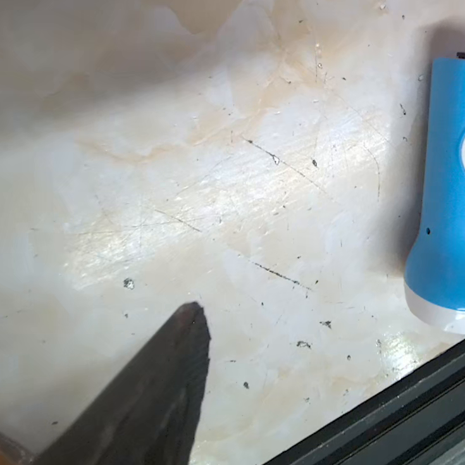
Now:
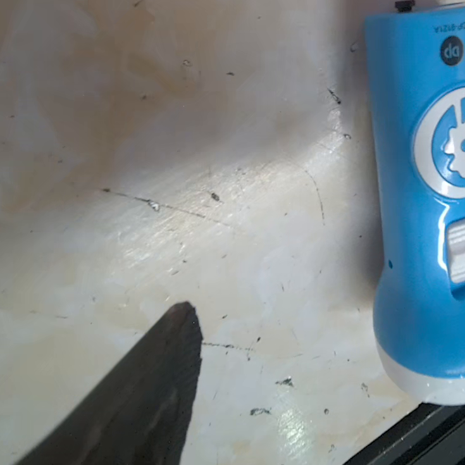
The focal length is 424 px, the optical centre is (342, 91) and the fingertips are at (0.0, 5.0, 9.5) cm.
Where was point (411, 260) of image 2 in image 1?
[446, 225]
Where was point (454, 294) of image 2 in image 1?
out of view
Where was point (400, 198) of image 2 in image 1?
[445, 180]
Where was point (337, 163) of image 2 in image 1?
[395, 156]
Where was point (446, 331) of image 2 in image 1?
[464, 278]
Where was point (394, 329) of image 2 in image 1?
[425, 276]
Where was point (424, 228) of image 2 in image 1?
[459, 203]
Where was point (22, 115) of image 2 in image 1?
[216, 77]
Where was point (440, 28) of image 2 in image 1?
out of view
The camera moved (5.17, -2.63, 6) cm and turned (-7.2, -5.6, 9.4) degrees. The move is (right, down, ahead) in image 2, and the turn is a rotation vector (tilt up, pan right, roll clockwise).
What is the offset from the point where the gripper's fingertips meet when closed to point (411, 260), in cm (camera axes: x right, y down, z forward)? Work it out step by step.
Same point in image 1: (446, 225)
Lens distortion: small
With the camera's turn undone = (446, 225) rotated by (7.2, 5.6, -9.4) degrees = (504, 150)
Shift in y = 150 - 260 = -110 px
Pixels from centre = 150 - 91 = 59 px
Depth = (focal length * move down - pixels from centre * move ahead) / shift = (424 * (-2.63) - 59 * 6) / (-110) = (-1115.12 - 354) / (-110) = -1469.12 / (-110) = 13.4 cm
Right of the camera ~ 2.2 cm
Down from the camera ~ 5.0 cm
From the fingertips = (right, down, depth) - fingertips = (2.2, 5.0, 13.4) - (0.0, 5.0, 9.5) = (2.2, 0.0, 3.9) cm
Between the fingers? no
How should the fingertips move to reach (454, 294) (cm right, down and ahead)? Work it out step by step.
Same point in image 1: out of view, so can't triangulate
Estimated depth ~ 13.5 cm
Right of the camera ~ 3.6 cm
Down from the camera ~ 6.1 cm
From the fingertips = (right, down, depth) - fingertips = (3.6, 6.1, 13.5) - (0.0, 5.0, 9.5) = (3.6, 1.1, 4.0) cm
Between the fingers? no
